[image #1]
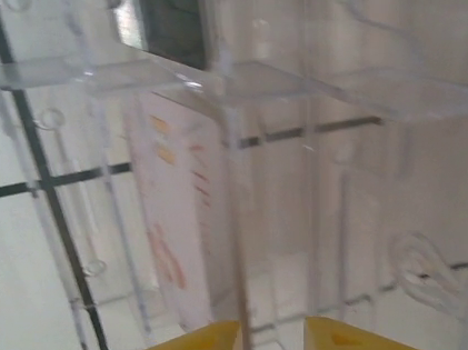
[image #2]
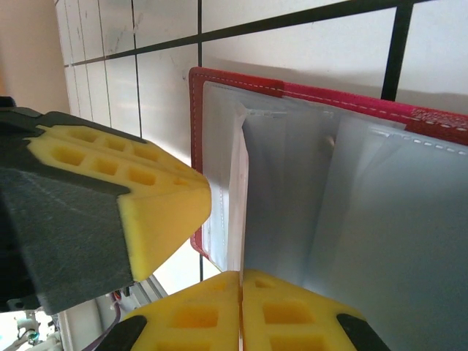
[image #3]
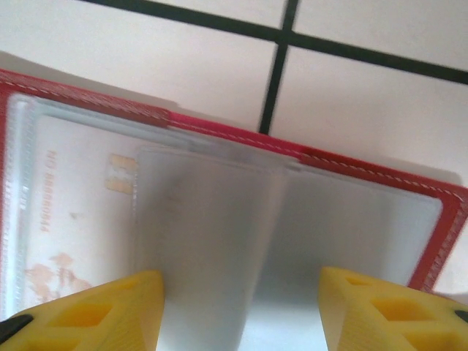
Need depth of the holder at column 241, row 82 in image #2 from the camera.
120 millimetres

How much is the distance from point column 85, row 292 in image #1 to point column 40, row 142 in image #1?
65 millimetres

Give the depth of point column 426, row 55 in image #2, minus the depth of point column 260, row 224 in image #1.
-123 millimetres

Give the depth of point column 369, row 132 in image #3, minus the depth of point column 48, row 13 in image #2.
-437 millimetres

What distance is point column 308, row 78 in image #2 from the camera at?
95 millimetres

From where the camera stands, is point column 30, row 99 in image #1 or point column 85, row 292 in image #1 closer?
point column 30, row 99 in image #1

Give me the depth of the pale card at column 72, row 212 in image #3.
90 millimetres

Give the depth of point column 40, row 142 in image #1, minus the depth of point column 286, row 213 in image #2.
44 millimetres

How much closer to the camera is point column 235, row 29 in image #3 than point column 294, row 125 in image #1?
89 millimetres

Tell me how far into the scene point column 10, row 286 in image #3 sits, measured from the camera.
99 millimetres

